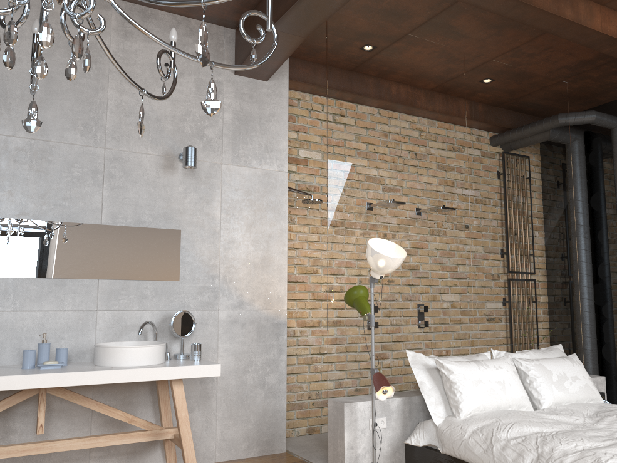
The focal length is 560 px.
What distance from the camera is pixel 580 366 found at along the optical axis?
4363 millimetres

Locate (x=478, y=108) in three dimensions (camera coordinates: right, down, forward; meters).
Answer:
(1.50, -1.09, 4.90)

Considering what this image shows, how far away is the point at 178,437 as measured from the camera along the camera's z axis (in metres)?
3.57

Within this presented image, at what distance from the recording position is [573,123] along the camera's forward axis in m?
5.64

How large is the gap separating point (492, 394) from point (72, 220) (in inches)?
121

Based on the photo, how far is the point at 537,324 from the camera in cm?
497

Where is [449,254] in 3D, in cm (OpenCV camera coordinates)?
(116, 19, 454)

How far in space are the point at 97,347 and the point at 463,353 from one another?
9.15ft

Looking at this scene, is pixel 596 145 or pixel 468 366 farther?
pixel 596 145

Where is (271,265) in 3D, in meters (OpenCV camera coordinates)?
(-0.30, 0.27, 4.45)

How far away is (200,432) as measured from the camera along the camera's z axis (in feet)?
13.2

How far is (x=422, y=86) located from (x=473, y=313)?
1.93 meters

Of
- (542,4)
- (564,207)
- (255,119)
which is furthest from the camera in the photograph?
(564,207)

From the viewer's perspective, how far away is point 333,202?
405 cm

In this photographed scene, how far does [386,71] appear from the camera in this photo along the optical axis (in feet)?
14.5

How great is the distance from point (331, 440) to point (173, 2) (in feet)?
10.1

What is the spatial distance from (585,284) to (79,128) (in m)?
5.21

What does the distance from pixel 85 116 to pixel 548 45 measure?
3824 millimetres

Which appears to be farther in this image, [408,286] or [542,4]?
[408,286]

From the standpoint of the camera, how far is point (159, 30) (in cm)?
422

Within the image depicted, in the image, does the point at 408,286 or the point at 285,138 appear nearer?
the point at 408,286

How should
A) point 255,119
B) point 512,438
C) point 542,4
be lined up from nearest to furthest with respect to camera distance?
point 512,438, point 542,4, point 255,119

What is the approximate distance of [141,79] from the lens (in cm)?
411
